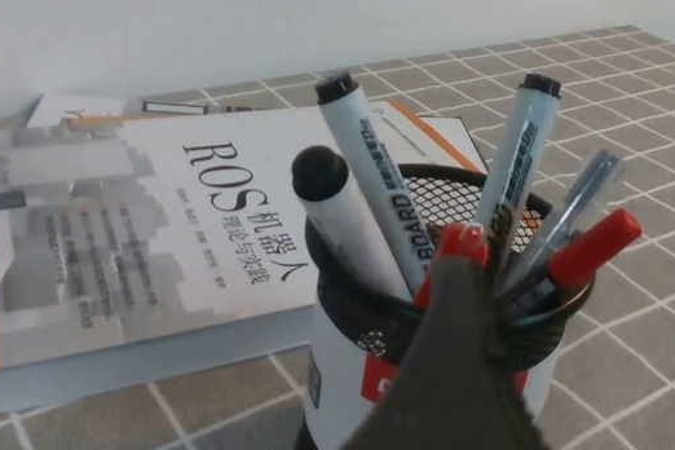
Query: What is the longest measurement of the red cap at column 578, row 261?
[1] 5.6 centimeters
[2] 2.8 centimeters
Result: [2] 2.8 centimeters
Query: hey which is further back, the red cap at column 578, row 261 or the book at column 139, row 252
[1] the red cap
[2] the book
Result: [2] the book
